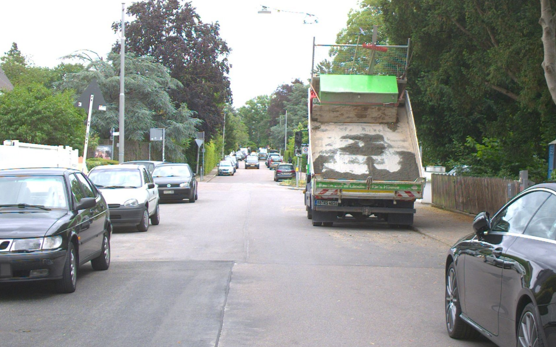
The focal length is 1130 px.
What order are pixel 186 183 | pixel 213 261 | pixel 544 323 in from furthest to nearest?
pixel 186 183
pixel 213 261
pixel 544 323

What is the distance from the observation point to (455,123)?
3316cm

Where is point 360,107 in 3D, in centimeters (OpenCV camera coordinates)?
(198, -158, 2701)

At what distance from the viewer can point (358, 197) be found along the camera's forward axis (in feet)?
81.2

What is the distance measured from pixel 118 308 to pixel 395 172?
47.5ft

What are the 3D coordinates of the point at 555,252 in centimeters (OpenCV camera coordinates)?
(178, 50, 723)

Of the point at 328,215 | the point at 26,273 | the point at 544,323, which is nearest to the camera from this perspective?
the point at 544,323

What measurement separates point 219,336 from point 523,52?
49.8 ft

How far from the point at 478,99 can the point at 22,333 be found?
19.9 m

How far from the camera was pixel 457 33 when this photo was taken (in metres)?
28.4

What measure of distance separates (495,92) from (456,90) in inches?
131

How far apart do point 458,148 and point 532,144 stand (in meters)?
5.15

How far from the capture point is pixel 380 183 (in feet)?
79.9

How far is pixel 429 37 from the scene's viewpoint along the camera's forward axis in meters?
27.4

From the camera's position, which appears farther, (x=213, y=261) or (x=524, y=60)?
(x=524, y=60)

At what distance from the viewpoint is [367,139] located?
87.1 feet

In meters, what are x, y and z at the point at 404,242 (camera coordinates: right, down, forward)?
(2.40, 1.30, 21.41)

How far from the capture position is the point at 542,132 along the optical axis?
89.8 feet

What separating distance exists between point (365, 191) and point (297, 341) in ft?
49.1

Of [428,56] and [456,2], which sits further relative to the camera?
[428,56]

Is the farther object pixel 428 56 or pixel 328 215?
pixel 428 56

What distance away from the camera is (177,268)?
15773mm

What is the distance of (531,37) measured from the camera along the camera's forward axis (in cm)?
2265
